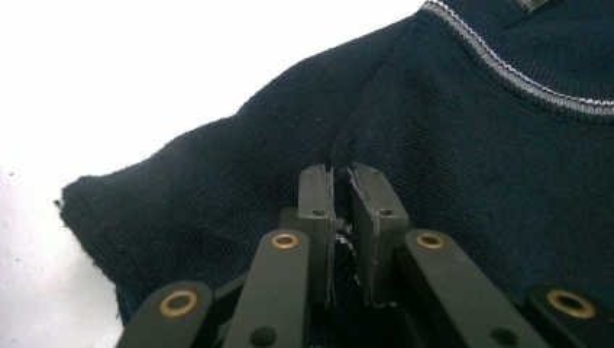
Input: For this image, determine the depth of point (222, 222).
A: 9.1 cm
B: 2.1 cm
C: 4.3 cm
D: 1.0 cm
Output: A
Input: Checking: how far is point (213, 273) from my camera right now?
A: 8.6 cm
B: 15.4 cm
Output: A
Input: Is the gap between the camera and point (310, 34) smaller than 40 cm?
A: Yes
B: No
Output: A
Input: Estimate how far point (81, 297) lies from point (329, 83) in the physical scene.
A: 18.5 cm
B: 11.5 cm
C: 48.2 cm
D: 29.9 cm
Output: B
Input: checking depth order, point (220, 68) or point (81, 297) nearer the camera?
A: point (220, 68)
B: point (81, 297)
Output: B
